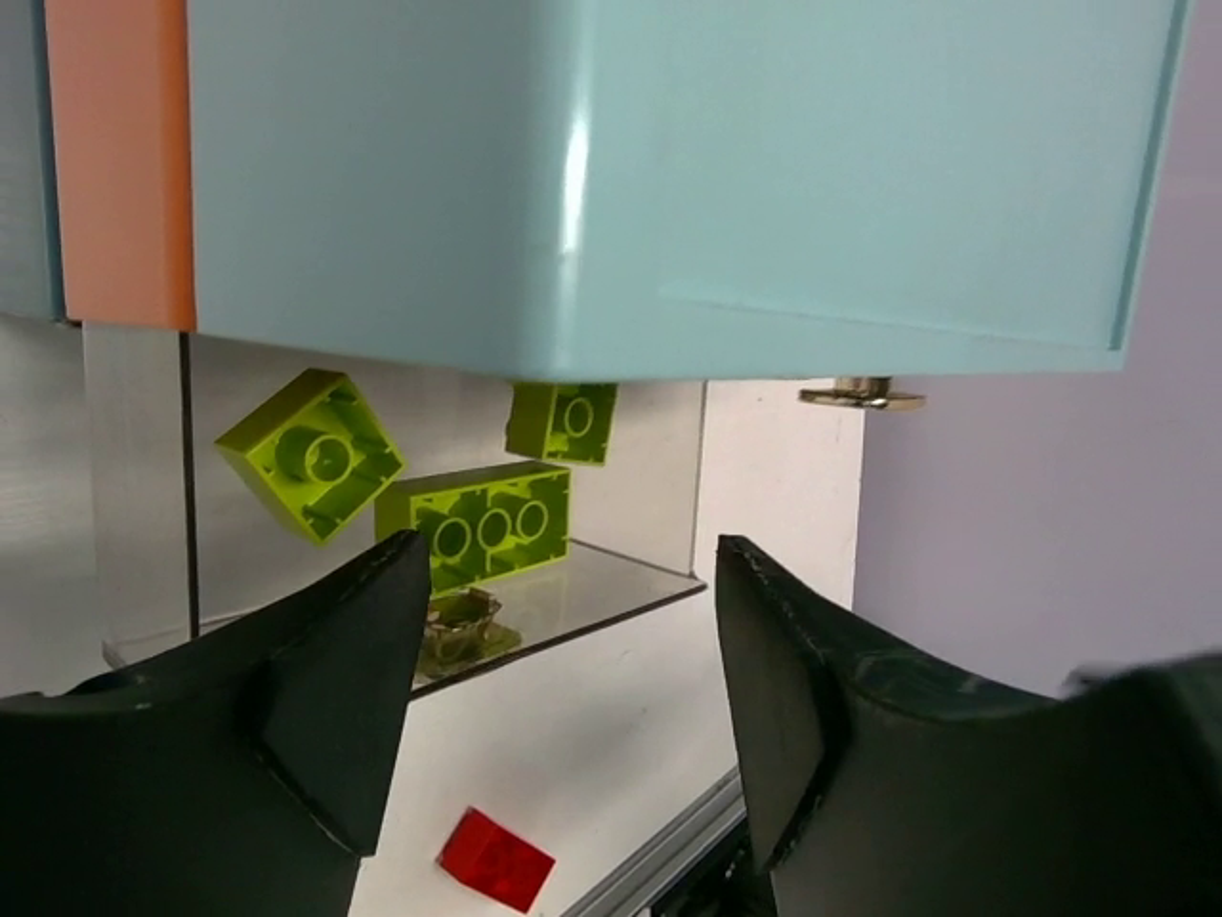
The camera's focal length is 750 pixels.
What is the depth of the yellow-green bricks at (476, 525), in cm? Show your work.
True size ≈ 3.6 cm
Opposite edges: (467, 471), (486, 582)
Size in pixels = √((486 − 467)² + (582 − 471)²) = 113 px
Distance from the camera = focal length × true size / size in pixels = 750 × 3.6 / 113 = 23.9 cm
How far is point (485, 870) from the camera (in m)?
0.380
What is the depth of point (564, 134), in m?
0.066
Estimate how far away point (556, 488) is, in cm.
25.4
